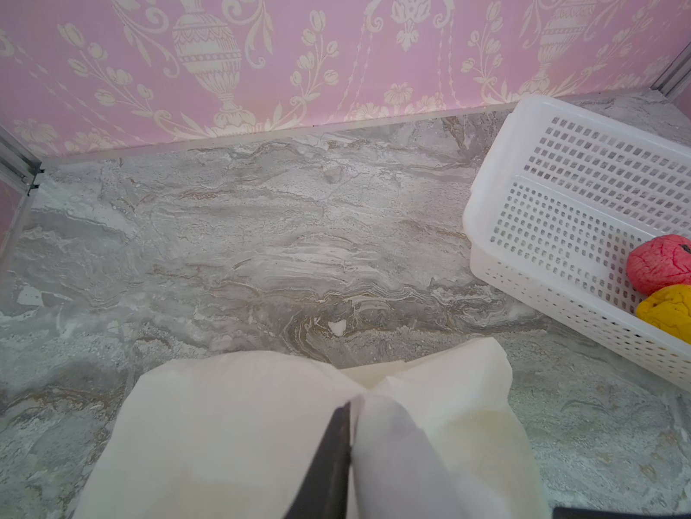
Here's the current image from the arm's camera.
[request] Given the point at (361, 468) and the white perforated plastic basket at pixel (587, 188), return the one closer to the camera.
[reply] Closer: the point at (361, 468)
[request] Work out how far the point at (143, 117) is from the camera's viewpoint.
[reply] Roughly 47.1 centimeters from the viewpoint.
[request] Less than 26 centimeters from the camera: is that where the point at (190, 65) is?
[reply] No
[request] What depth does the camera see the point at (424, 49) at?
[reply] Somewhere near 44.4 centimeters.
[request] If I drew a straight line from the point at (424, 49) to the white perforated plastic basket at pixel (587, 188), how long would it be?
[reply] I get 31.6 centimeters.
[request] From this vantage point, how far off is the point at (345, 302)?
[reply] Maybe 35.5 centimeters.
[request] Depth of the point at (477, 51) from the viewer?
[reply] The depth is 45.6 centimeters.
